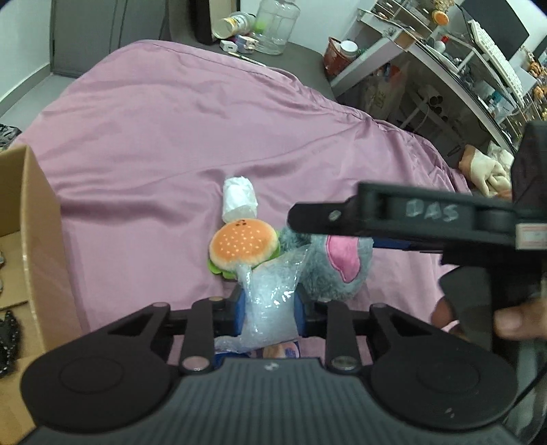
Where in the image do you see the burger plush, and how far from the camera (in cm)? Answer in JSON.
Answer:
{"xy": [242, 245], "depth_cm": 20.2}

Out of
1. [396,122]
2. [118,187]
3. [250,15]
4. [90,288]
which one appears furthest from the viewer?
[396,122]

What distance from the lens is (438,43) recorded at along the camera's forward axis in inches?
22.50

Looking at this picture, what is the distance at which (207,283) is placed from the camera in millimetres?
211

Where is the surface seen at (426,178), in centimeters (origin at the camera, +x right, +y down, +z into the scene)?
(34.5, -10.8, 47.9)

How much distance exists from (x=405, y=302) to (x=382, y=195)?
0.229 m

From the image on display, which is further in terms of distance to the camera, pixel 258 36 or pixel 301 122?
pixel 258 36

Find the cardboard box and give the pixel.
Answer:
(30, 219)

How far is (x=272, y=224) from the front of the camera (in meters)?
0.269

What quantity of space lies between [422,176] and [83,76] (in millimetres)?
678

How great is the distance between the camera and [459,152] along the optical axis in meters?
0.805

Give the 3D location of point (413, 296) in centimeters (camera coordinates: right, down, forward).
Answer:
(17.7, 8.5, 27.1)

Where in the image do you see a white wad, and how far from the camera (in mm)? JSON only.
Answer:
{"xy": [239, 196], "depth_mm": 232}

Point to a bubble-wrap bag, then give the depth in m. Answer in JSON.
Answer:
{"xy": [269, 297], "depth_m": 0.139}

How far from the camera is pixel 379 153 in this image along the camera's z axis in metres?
0.422

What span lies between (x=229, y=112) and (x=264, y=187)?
0.439 feet

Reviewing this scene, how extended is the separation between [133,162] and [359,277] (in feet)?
0.816

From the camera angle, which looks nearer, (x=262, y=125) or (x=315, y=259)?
(x=315, y=259)

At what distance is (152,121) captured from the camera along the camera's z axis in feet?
0.896

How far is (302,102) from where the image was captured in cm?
41.1

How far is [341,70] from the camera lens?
62.2cm
